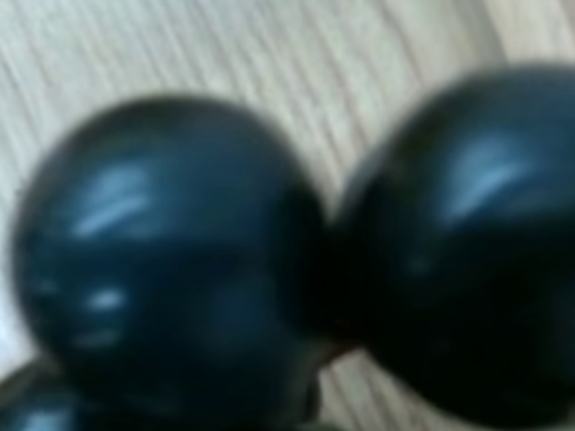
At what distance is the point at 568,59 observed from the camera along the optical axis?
0.089m

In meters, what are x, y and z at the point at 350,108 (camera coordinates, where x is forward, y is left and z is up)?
(0.108, -0.009, 0.016)

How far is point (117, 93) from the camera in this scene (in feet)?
0.371

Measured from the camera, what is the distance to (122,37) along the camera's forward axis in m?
0.112

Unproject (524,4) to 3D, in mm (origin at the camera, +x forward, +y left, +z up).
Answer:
(89, -29, 25)

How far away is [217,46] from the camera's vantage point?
110 millimetres

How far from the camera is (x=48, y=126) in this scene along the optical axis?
0.378ft

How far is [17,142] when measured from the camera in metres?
0.116

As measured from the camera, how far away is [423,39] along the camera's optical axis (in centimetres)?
10.5

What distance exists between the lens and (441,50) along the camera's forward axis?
0.344ft

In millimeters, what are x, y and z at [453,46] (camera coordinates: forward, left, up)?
(104, -24, 24)

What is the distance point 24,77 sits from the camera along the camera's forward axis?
0.115m
